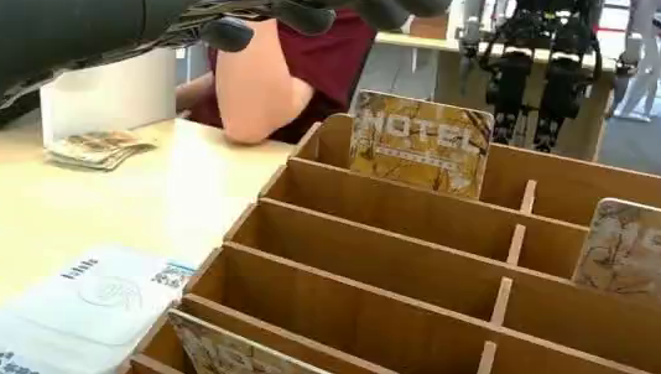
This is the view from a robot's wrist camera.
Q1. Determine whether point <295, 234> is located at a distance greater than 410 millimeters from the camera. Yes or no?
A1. No

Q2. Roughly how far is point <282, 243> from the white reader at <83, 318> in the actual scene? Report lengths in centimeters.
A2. 13.3 centimeters

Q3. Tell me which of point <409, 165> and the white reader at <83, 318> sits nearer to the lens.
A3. Point <409, 165>

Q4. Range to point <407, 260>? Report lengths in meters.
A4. 0.213 meters

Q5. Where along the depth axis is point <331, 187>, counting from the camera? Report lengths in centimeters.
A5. 25.1 centimeters

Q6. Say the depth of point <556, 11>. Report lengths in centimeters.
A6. 230.8 centimeters

